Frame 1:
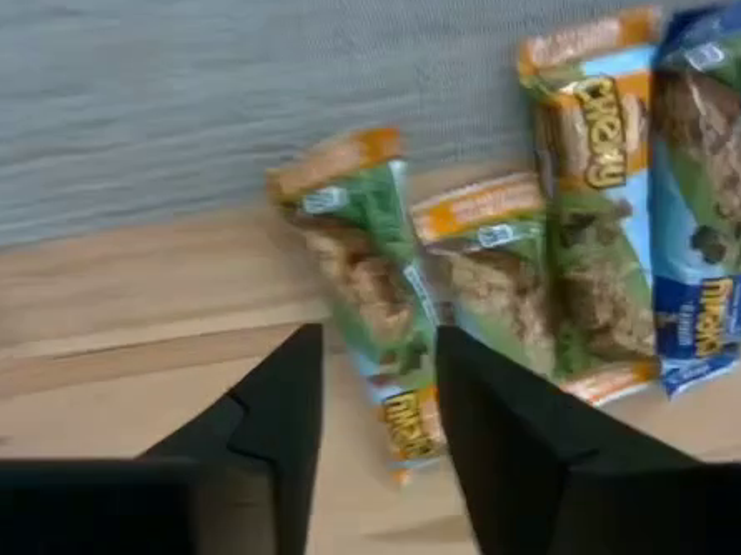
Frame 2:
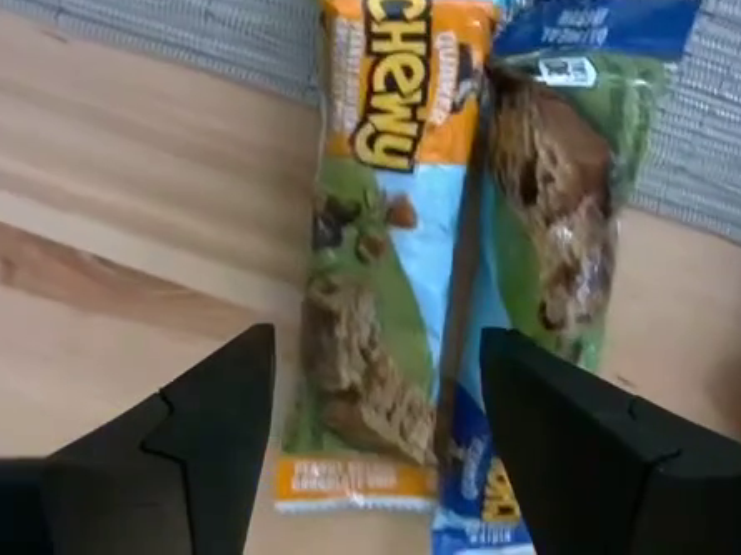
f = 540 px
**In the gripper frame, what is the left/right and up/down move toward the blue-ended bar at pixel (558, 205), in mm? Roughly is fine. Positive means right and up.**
[33, 29]

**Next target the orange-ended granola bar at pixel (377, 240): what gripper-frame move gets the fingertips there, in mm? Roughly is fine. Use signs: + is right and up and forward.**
[-2, 22, 7]

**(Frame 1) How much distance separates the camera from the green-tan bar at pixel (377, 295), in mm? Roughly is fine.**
168

